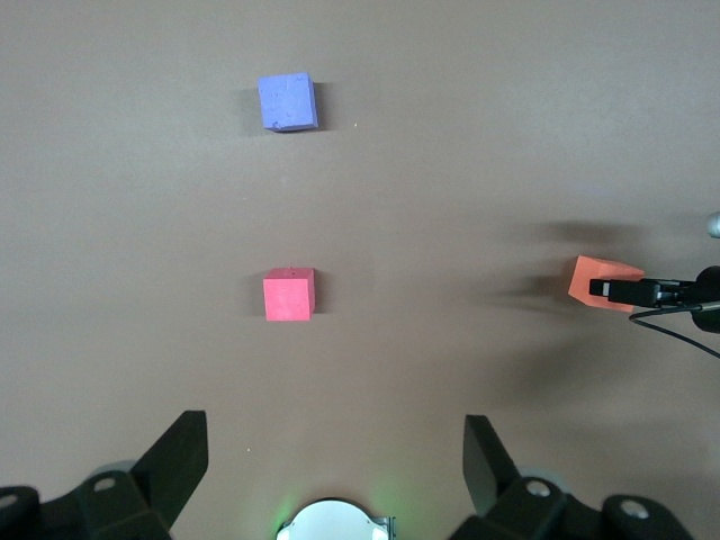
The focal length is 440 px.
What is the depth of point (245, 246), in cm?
62.7
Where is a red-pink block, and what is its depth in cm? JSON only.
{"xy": [288, 287], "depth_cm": 58.0}
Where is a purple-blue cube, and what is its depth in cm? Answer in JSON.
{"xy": [286, 95], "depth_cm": 52.1}
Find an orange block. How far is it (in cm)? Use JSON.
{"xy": [588, 269], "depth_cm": 59.5}
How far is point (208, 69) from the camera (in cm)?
56.9
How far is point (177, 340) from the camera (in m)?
0.663
